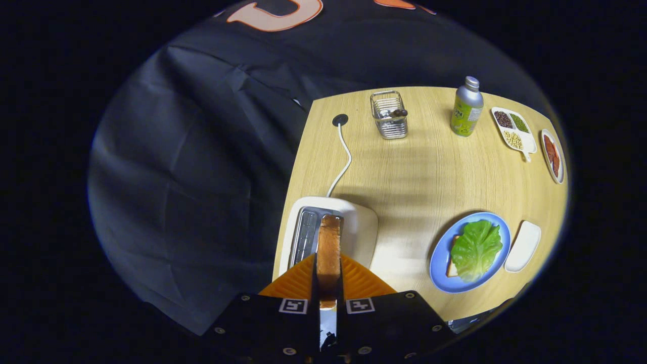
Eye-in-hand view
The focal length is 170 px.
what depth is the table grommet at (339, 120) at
19.3 inches
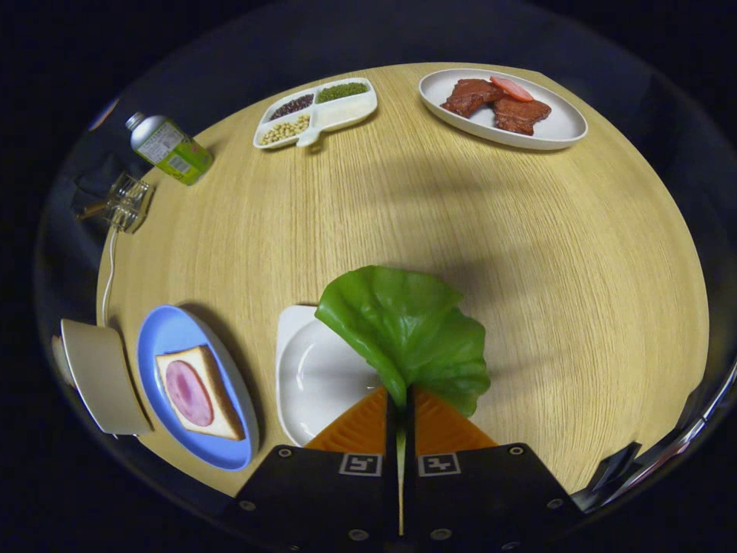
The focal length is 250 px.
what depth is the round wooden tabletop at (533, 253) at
6.0 inches
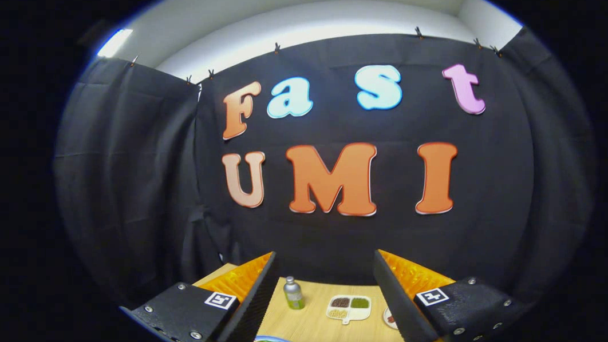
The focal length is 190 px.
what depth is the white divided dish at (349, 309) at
17.9 inches
